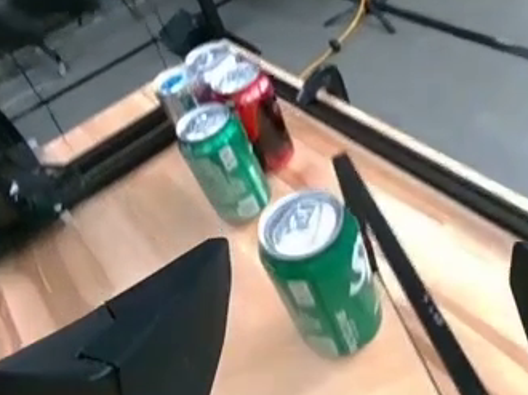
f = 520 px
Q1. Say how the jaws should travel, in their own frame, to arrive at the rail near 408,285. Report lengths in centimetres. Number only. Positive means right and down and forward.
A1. [2.6, 8.6, 12.3]

